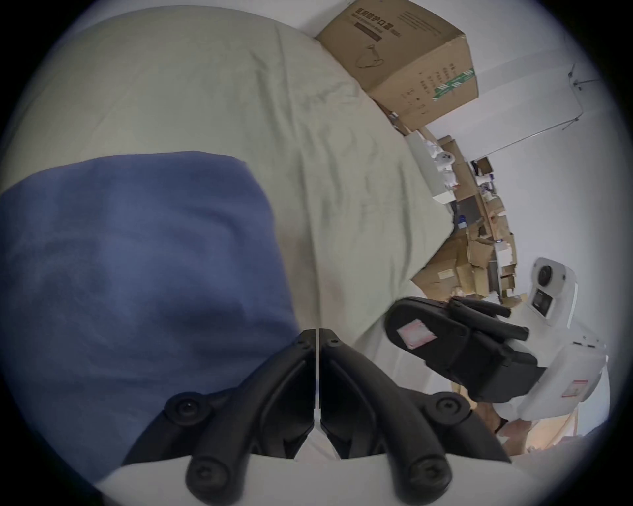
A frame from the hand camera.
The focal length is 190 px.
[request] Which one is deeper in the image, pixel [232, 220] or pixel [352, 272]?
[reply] pixel [352, 272]
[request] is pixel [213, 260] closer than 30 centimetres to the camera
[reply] Yep
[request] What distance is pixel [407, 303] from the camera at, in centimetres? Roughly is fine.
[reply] 11
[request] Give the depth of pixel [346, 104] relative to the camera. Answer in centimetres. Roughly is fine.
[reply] 34
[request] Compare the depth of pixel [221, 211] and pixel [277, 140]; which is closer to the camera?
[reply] pixel [221, 211]
